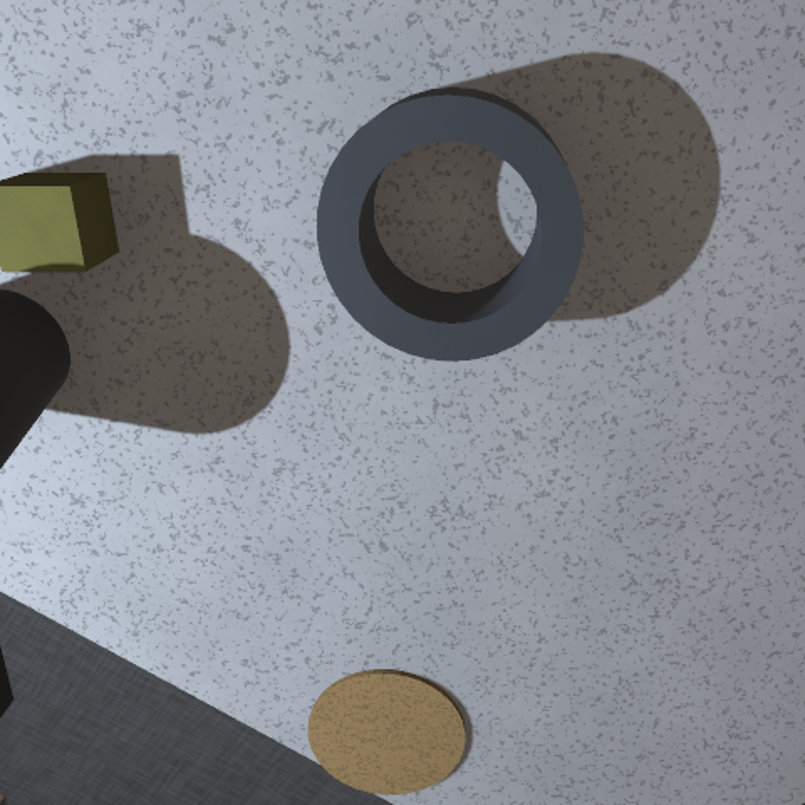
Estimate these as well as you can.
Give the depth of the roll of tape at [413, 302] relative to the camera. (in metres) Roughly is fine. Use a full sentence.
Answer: The roll of tape is at a depth of 0.39 meters.
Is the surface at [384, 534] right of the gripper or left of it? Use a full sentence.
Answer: Aligning the TCP with the surface at [384, 534] requires a shift to the left.
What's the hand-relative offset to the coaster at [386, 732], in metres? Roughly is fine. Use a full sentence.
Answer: For the tool tip to get to the coaster, move it 0.05 meters left, 0.31 meters down and 0.32 meters forward.
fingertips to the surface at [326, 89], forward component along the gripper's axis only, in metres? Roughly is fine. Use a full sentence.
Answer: Looking down the gripper's axis, the fingertips are behind the surface at [326, 89] by 0.32 meters.
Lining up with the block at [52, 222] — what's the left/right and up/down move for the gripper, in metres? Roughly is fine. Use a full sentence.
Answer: The gripper is lined up with the block at [52, 222] once it moves 0.18 meters left and 0.01 meters up.
